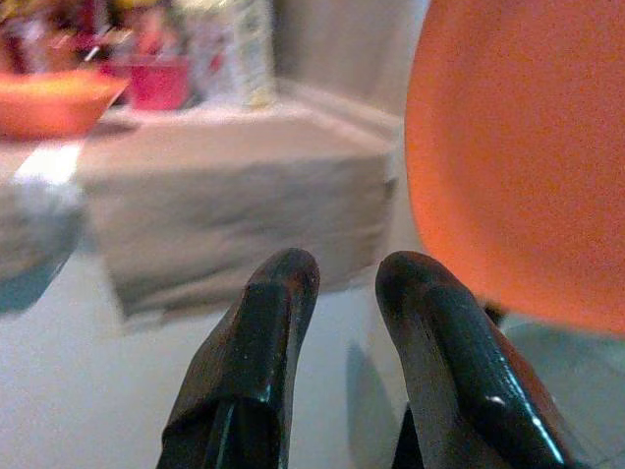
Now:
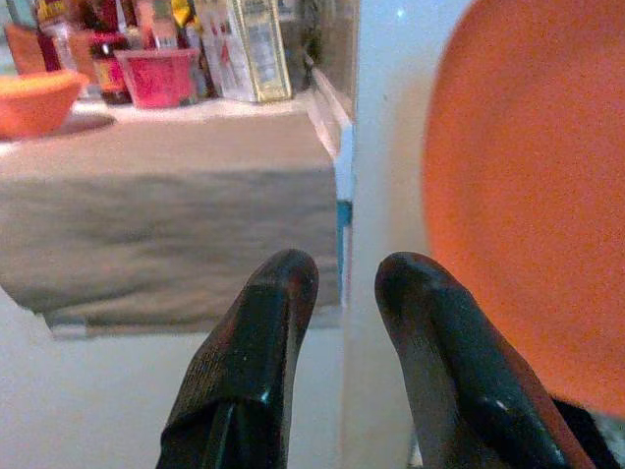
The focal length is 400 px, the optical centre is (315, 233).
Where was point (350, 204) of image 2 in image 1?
[395, 180]
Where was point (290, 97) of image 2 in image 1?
[277, 101]
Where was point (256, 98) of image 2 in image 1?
[250, 102]
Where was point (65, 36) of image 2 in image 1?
[35, 36]
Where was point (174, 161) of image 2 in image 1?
[263, 152]
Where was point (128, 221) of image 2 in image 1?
[231, 204]
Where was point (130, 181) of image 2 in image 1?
[239, 169]
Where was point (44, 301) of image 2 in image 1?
[140, 287]
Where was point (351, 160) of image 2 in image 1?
[400, 148]
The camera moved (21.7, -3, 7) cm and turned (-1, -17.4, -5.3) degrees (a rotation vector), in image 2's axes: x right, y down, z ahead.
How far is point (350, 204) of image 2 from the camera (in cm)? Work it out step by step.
Same point in image 1: (395, 180)
Lens distortion: small
Corrected for the turn = (395, 180) rotated by (1, 17.4, 5.3) degrees = (540, 181)
Shift in x = 540 - 350 = 190 px
Pixels from centre = 540 - 315 = 225 px
Depth = (focal length * move right - pixels from centre * move ahead) / shift = (400 * 21.7 - 225 * 7) / 190 = (8680 - 1575) / 190 = 7105 / 190 = 37.4 cm
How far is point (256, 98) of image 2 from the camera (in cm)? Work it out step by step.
Same point in image 1: (250, 102)
Lens distortion: small
Corrected for the turn = (250, 102) rotated by (1, 17.4, 5.3) degrees = (385, 94)
Shift in x = 385 - 256 = 129 px
Pixels from centre = 385 - 315 = 70 px
Depth = (focal length * move right - pixels from centre * move ahead) / shift = (400 * 21.7 - 70 * 7) / 129 = (8680 - 490) / 129 = 8190 / 129 = 63.5 cm
